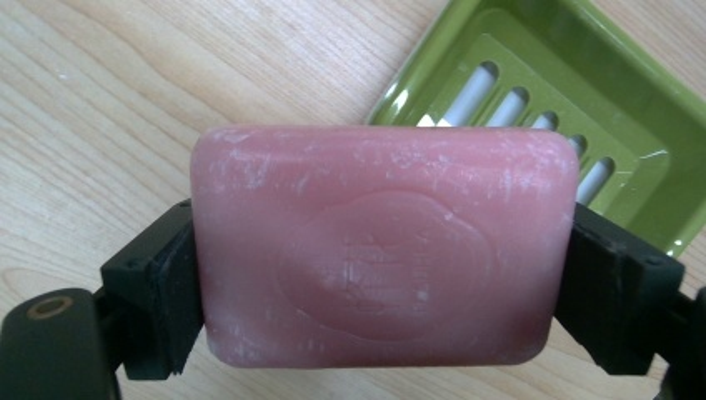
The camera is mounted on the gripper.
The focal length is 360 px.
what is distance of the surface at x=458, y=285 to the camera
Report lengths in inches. 2.8 in.
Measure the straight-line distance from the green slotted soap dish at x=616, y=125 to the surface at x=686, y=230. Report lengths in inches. 1.9 in.
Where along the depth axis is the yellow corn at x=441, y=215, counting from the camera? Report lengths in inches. No yellow corn in view.
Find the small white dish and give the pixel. No small white dish visible.
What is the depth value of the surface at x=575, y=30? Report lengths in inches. 5.1 in.
